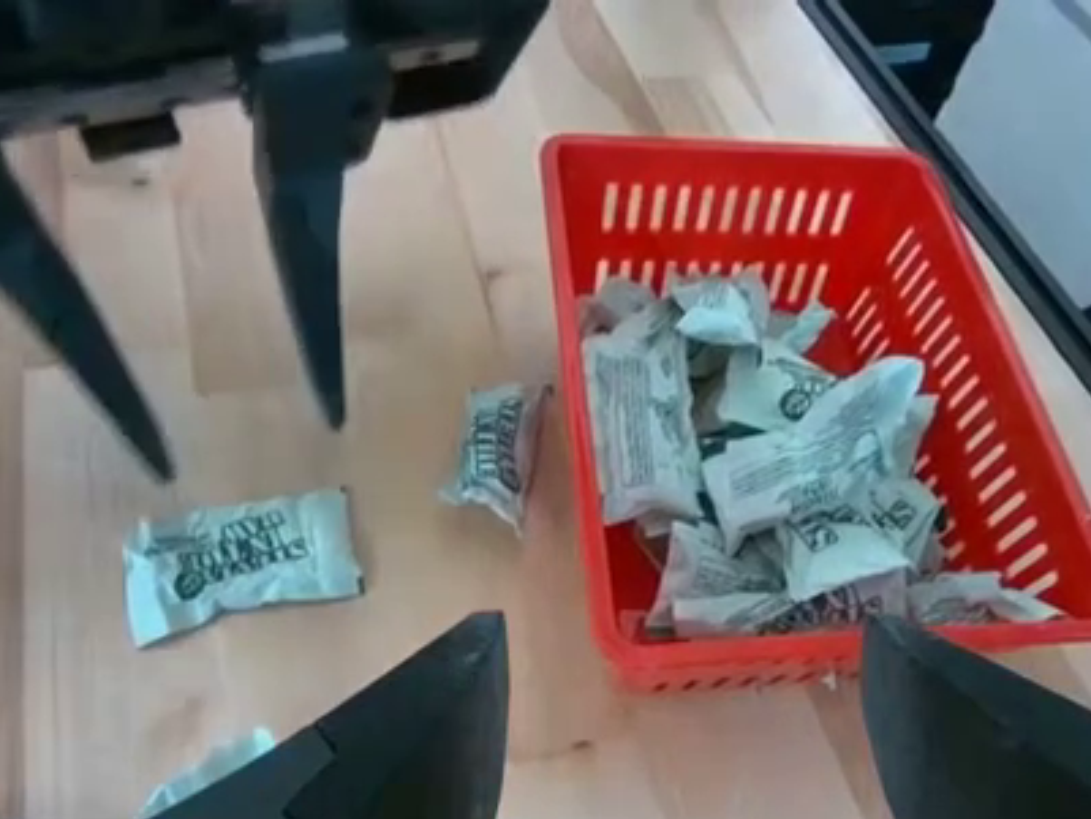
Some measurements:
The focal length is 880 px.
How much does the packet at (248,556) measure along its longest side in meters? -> 0.053 meters
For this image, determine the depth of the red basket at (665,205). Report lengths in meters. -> 0.252 meters
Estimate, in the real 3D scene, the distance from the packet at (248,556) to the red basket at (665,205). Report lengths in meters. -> 0.148 meters
